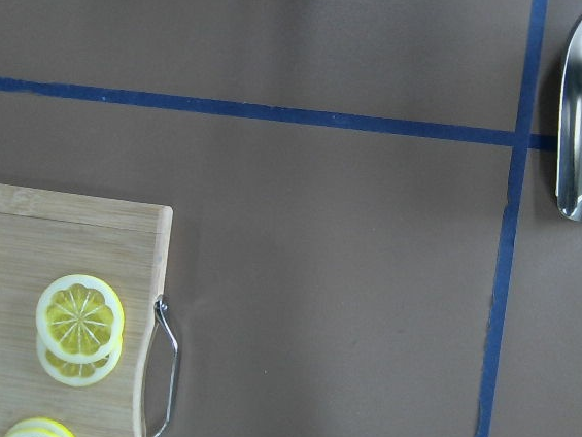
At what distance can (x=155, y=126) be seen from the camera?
1.099 ft

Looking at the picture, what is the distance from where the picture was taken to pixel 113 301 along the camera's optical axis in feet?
1.042

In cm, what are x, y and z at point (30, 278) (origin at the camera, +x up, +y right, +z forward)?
(-4.1, -17.8, 32.6)

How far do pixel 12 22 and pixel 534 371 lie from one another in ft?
1.441

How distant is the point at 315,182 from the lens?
1.081ft

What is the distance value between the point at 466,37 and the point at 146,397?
0.333 m

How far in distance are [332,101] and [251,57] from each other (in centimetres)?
6.4

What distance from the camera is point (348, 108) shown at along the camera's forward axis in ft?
1.068

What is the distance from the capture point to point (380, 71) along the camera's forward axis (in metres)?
0.323

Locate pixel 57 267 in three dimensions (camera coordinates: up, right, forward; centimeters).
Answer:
(-3.3, -15.9, 32.5)

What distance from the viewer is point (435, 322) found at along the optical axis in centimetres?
32.8

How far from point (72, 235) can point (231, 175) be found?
0.114 meters

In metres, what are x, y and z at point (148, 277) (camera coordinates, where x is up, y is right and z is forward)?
(-0.040, -0.096, 0.322)

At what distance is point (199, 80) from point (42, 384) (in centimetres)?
23.5

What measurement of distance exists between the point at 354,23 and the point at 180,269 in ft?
0.686

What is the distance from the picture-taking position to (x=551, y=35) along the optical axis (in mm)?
314

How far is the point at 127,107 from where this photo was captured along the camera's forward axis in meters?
0.336

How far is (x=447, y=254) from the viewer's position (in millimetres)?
325
